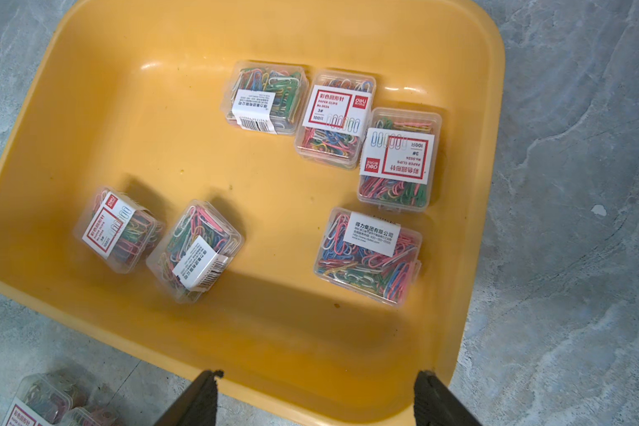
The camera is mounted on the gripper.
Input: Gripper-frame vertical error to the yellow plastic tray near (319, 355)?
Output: 8.8 centimetres down
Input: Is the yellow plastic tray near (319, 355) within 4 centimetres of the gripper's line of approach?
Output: No
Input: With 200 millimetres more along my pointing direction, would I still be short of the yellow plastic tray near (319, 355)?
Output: No
